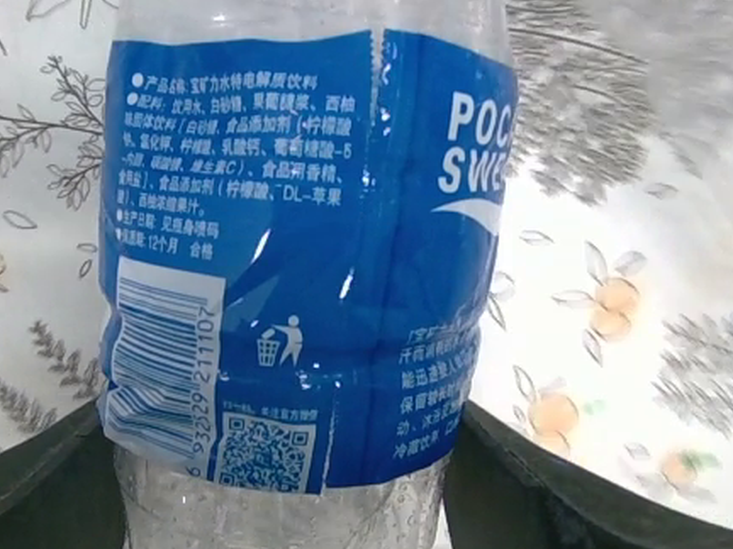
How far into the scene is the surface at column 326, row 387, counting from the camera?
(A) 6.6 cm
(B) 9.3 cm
B
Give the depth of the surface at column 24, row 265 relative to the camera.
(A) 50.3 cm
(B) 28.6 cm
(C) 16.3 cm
C
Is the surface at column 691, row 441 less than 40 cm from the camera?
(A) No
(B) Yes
B
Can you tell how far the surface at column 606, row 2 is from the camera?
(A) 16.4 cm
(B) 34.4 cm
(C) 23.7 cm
A
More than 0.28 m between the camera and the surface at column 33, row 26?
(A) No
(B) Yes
A
